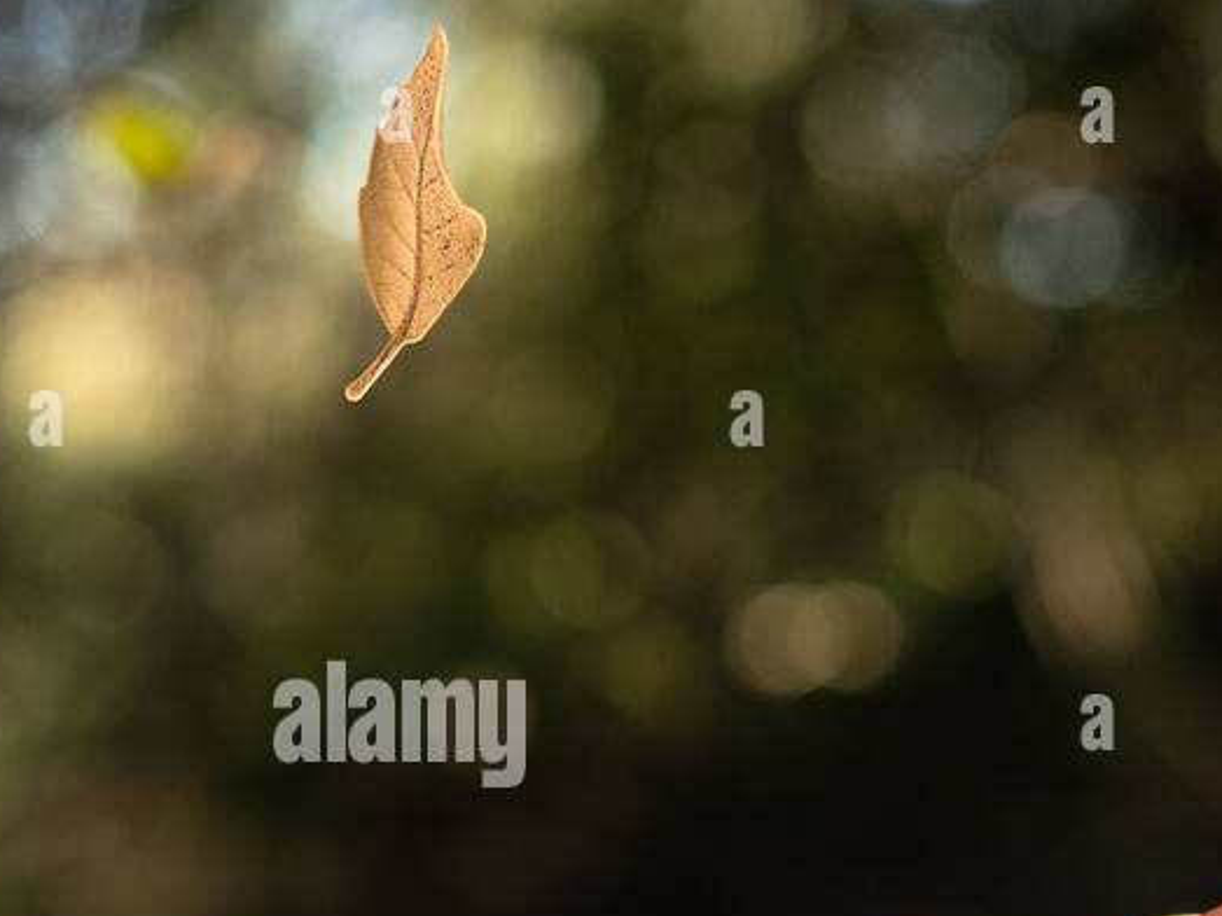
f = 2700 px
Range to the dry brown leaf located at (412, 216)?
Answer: I'd estimate 24.2 cm.
